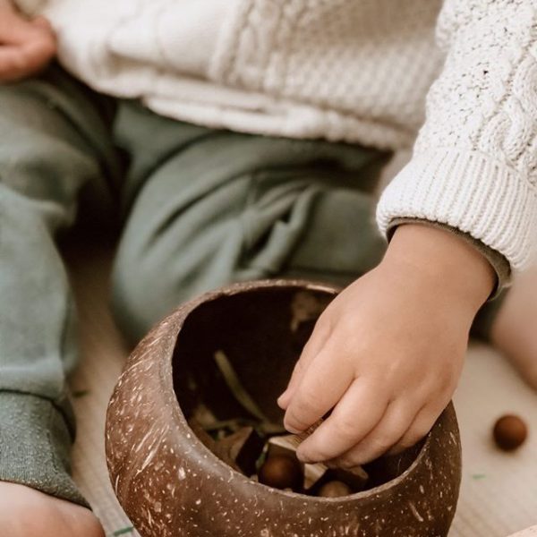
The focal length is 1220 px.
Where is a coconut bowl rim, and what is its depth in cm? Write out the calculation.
Location: (181, 416)
Endpoints: (170, 314), (366, 497)
Size in pixels = sqrt((366 - 170)^2 + (497 - 314)^2) = 268 px
Real size: about 10.2 cm
Depth = focal length * real size / size in pixels = 1220 * 10.2 / 268 = 46.4 cm
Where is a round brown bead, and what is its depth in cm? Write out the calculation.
Location: (281, 473)
Endpoints: (259, 469), (302, 476)
Size in pixels = sqrt((302 - 259)^2 + (476 - 469)^2) = 44 px
Real size: about 1.8 cm
Depth = focal length * real size / size in pixels = 1220 * 1.8 / 44 = 49.9 cm
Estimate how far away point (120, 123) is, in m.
0.66
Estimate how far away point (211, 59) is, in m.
0.60
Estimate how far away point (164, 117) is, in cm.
64.5
